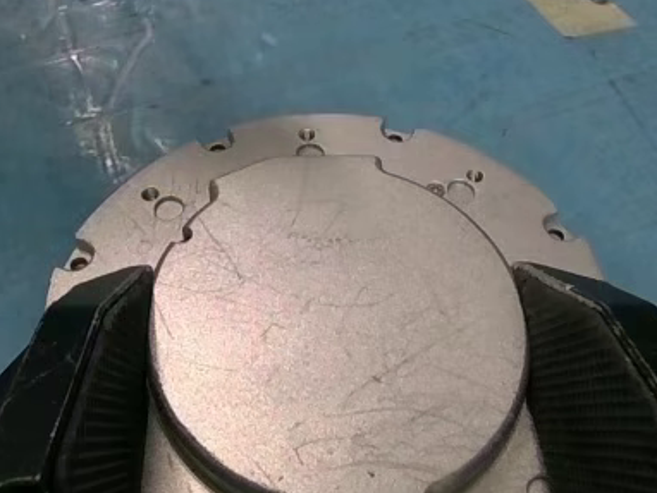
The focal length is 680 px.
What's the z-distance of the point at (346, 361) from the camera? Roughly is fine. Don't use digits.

Four inches.

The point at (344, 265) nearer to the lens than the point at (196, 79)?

Yes.

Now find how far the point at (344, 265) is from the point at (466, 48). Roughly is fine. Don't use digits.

Five inches.

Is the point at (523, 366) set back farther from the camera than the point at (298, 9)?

No.

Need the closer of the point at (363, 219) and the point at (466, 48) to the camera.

The point at (363, 219).

